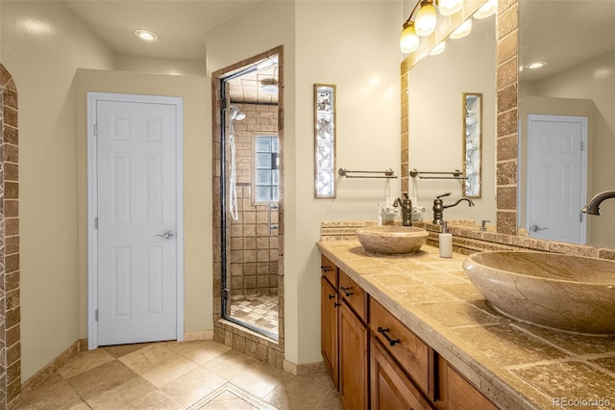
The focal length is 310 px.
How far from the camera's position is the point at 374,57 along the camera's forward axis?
2.27 metres

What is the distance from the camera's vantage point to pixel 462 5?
1.69 meters

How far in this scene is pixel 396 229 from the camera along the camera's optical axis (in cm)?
201

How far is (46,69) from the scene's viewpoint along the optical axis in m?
2.19

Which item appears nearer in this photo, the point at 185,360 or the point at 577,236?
the point at 577,236

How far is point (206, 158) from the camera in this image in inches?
108

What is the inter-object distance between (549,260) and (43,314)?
2890 mm

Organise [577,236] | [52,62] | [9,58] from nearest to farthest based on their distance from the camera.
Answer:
[577,236] < [9,58] < [52,62]

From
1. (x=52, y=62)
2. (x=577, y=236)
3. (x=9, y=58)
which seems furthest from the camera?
(x=52, y=62)

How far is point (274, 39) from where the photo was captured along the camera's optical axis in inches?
89.9

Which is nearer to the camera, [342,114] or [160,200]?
[342,114]

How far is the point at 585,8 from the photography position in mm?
1079

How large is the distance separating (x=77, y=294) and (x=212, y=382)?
1.38m

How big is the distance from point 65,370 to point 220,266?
129 cm

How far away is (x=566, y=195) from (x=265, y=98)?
318 cm

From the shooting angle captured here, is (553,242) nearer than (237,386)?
Yes

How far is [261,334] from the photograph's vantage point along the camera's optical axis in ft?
8.09

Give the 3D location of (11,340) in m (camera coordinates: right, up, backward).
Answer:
(-1.76, -0.80, -1.86)

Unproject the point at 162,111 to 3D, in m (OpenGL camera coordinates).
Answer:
(-1.24, 0.80, -2.69)

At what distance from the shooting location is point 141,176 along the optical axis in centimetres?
267

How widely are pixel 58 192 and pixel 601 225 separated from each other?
308 centimetres

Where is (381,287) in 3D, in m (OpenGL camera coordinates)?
(0.26, -0.29, -1.11)

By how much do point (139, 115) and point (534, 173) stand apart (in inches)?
110
